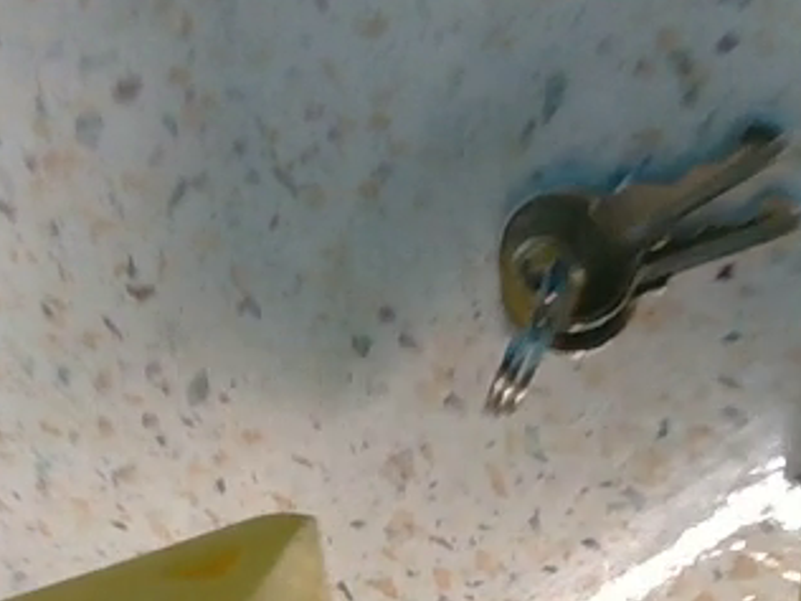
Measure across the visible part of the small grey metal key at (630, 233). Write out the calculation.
Real size ≈ 3.3 cm
Opposite edges: (506, 313), (784, 136)
Size in the image = √((784 − 506)² + (313 − 136)²) = 330 px
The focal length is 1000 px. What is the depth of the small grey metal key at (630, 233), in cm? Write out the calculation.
Distance = focal length × real size / size in the image = 1000 × 3.3 / 330 = 10.0 cm
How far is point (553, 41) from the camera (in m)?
0.093
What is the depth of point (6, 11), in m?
0.102
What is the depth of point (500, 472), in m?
0.108
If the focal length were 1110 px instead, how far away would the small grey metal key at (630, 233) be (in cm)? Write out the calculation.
Distance = focal length × real size / size in the image = 1110 × 3.3 / 330 = 11.1 cm
